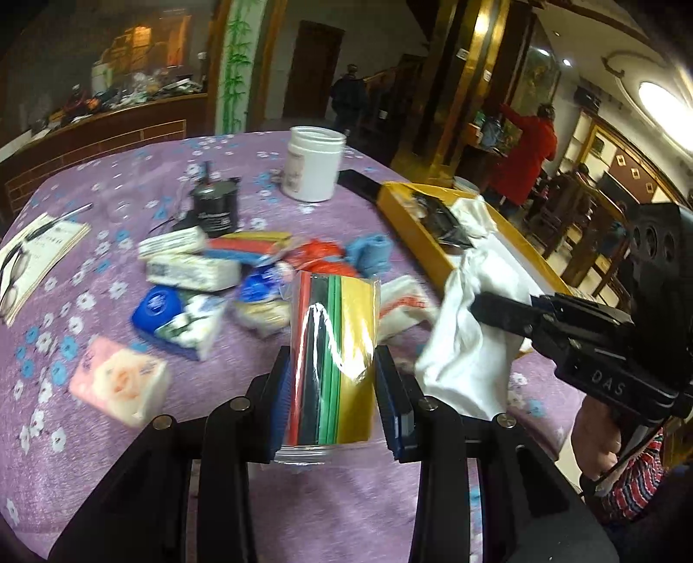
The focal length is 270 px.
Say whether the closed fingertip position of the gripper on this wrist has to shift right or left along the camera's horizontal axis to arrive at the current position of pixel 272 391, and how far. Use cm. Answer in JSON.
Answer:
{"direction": "left", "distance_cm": 2.0}

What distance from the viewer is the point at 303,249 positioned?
0.818ft

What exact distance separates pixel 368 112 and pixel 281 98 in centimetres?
200.6

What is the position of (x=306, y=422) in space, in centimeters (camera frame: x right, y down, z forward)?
(-1.1, 5.6, 9.8)

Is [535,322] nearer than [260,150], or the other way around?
[535,322]

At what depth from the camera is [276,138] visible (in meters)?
0.630

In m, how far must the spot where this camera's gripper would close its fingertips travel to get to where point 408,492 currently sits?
0.120

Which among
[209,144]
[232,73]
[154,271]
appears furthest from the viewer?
[232,73]

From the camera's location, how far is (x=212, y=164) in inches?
17.69

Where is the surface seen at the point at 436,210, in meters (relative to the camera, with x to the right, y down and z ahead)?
(0.158, -0.112, 0.374)

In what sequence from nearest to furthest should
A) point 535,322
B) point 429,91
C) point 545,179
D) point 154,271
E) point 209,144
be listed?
point 535,322 < point 154,271 < point 209,144 < point 429,91 < point 545,179

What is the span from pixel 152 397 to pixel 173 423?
10.6 centimetres

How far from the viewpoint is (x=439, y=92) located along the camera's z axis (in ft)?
5.348

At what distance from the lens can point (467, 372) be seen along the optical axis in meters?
0.131

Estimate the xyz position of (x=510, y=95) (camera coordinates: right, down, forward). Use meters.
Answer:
(2.013, -2.124, 1.937)

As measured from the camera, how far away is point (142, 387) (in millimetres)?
134

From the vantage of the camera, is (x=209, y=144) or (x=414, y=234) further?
(x=209, y=144)

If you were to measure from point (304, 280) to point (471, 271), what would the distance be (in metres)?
0.095

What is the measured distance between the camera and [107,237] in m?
0.255

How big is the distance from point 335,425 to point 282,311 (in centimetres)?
11.1

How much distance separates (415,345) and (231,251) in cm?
19.3

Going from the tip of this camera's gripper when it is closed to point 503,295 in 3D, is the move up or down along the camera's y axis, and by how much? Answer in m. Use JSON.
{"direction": "up", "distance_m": 0.028}

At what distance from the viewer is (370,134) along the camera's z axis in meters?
3.091

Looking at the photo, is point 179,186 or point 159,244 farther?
point 179,186

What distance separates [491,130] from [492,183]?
559 millimetres

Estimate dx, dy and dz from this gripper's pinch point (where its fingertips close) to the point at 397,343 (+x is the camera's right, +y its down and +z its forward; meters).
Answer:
(0.060, 0.020, 0.105)

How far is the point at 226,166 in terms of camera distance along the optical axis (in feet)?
1.490
